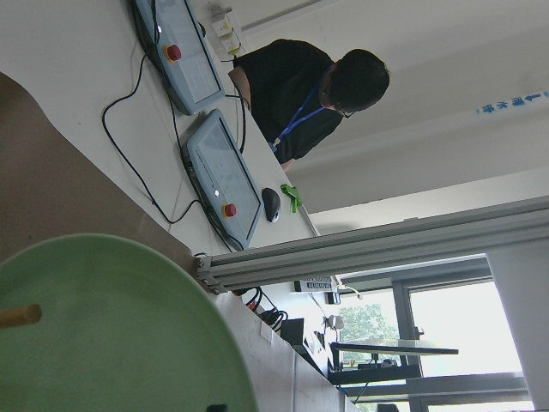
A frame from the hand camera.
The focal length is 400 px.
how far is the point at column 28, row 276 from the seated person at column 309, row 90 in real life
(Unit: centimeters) 137.4 cm
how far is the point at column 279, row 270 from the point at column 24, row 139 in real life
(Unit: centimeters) 34.3 cm
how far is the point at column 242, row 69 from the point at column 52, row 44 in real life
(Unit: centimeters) 89.4 cm
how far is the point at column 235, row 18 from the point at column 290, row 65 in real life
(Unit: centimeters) 102.8 cm
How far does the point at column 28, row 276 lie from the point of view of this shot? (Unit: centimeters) 20.4 cm
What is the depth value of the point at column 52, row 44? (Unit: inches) 22.1 in
